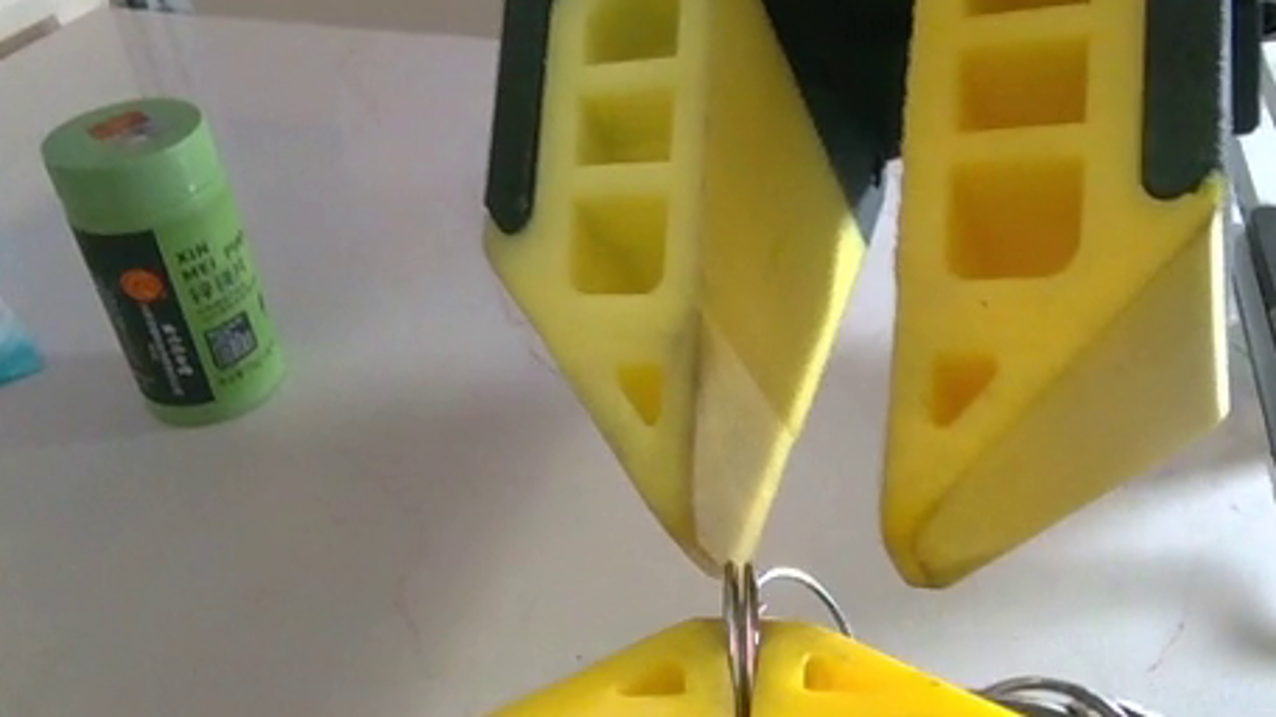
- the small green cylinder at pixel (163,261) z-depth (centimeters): 35.5
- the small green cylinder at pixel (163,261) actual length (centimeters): 11.5
